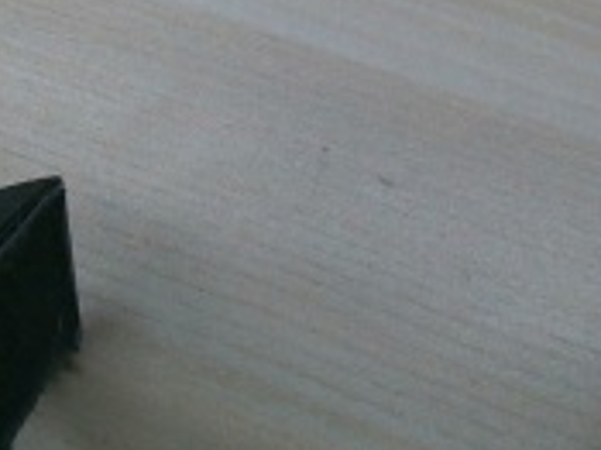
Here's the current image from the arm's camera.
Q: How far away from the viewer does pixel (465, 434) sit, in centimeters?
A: 9.9 centimeters
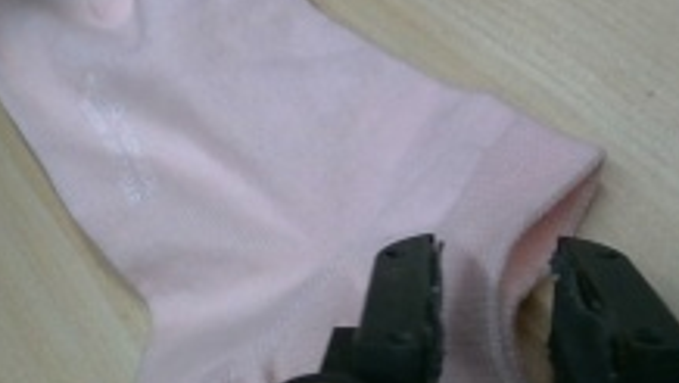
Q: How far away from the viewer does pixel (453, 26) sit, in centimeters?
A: 14.8 centimeters
